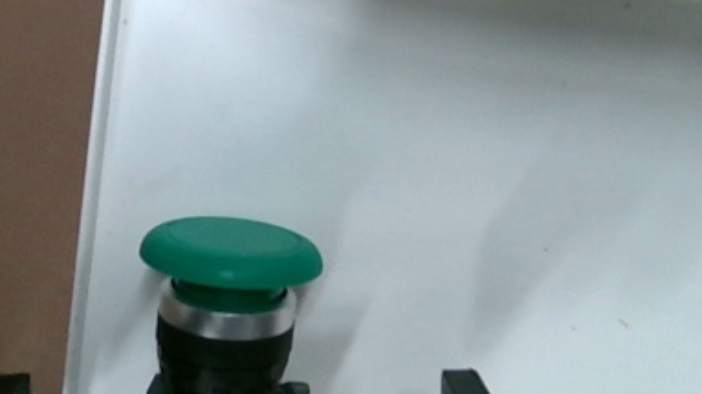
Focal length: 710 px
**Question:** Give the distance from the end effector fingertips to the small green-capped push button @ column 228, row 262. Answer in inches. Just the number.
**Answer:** 1.6

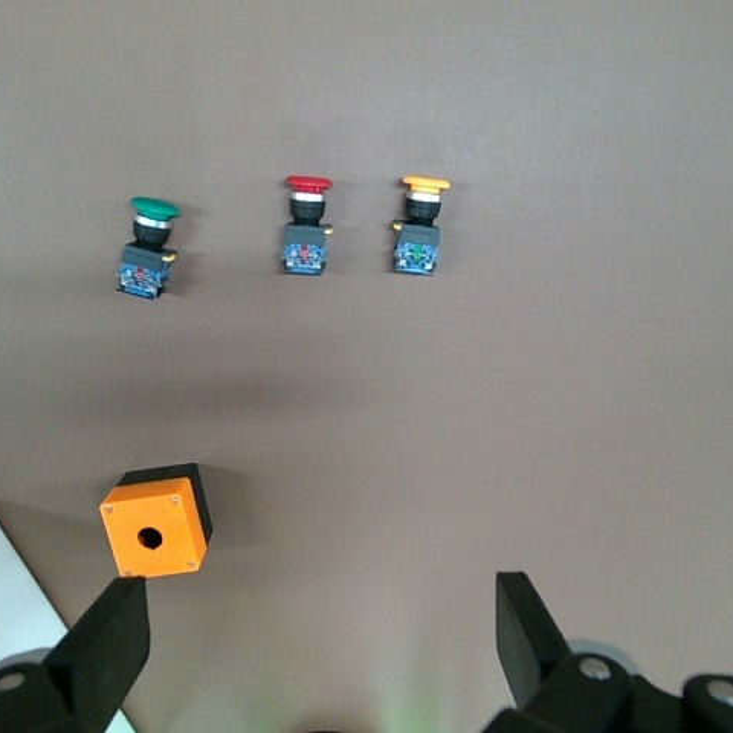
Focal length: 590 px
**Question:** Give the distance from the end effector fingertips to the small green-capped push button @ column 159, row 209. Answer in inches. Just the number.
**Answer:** 15.1

